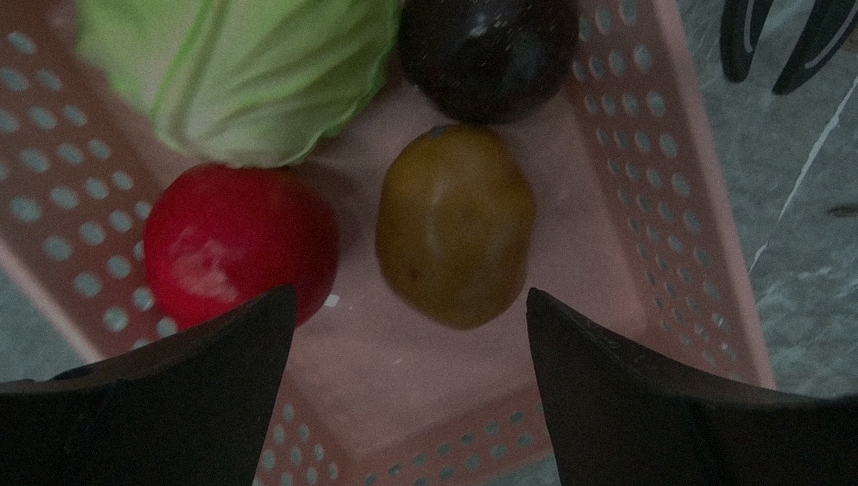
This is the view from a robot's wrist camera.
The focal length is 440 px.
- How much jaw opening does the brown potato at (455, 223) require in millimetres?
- 61 mm
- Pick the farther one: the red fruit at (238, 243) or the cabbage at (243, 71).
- the red fruit
